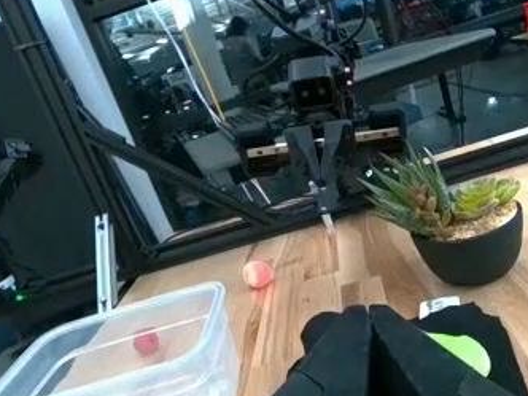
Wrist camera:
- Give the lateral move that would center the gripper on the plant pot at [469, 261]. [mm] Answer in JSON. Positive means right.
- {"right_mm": 117}
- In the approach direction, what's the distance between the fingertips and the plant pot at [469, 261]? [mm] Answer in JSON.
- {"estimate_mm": 320}
